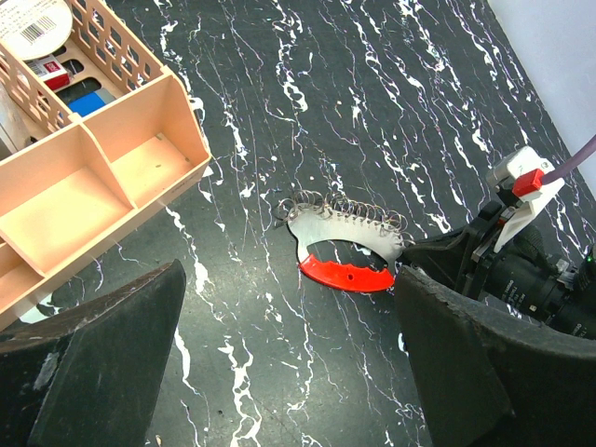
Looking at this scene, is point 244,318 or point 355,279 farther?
point 355,279

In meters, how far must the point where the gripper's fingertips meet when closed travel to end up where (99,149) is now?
0.18

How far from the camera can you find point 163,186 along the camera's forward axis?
0.34 meters

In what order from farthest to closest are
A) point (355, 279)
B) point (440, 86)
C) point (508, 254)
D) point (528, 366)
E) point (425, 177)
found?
point (440, 86), point (425, 177), point (355, 279), point (508, 254), point (528, 366)

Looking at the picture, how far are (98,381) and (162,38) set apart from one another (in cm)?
40.8

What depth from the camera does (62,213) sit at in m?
0.28

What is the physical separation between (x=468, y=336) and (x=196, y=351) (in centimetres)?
27.2

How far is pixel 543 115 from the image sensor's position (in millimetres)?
676

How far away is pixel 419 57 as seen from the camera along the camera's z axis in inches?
22.69

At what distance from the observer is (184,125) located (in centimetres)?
32.2

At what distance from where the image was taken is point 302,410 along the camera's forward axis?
33.3cm

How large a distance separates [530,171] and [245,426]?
0.31 metres

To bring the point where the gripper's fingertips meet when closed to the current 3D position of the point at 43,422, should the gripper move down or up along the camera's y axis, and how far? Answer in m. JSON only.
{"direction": "down", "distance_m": 0.018}

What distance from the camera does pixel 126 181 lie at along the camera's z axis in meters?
0.33

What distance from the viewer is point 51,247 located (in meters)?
0.27

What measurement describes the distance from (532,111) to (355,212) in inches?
18.88

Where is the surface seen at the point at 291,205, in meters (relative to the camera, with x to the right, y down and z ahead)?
(0.001, -0.022, 0.396)

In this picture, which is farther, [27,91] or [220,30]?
[220,30]

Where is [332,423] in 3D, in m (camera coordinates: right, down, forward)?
(0.039, 0.185, 0.340)

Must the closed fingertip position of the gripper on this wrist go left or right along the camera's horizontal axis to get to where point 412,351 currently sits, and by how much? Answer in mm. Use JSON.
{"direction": "right", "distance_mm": 43}

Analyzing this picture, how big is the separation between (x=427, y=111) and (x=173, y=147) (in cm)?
38.0

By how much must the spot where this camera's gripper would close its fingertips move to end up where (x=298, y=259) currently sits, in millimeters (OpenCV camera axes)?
(9, 16, 230)

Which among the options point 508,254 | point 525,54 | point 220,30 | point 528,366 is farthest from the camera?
point 525,54

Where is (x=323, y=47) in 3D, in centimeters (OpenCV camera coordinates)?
(4.4, -24.5, 49.6)

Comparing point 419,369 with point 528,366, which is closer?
point 528,366

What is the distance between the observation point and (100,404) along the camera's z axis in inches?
3.35

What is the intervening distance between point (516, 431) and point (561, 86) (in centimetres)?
84.9
